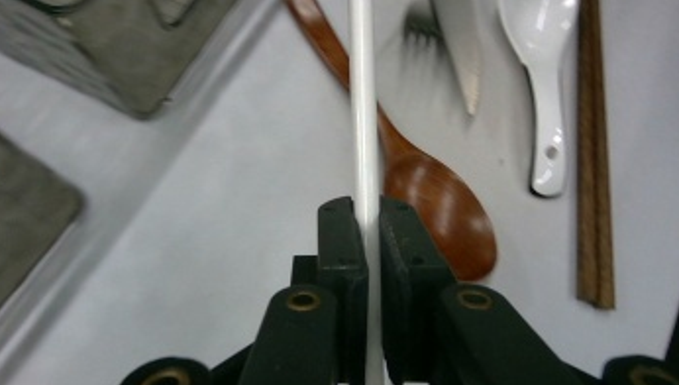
(1) Does the spot at pixel column 385, row 232 sit beyond the 19 cm mark from the camera?
Solution: no
(2) Does the spot at pixel column 0, row 67 sit beyond the 9 cm mark from the camera?
Solution: yes
(3) Does the spot at pixel column 281, row 110 sit beyond the 9 cm mark from the camera?
Solution: yes
(4) Does the spot at pixel column 513, row 16 sit beyond the 40 cm mark from the camera?
Solution: no
(5) Does the spot at pixel column 626, row 132 sit beyond the 17 cm mark from the camera?
Solution: yes
(6) Does the spot at pixel column 621, row 134 sit beyond the 40 cm mark from the camera?
Solution: no
(7) Please tell me the depth of the spot at pixel column 524, row 248 as seen from the camera. Answer in cm.
Solution: 20.1 cm
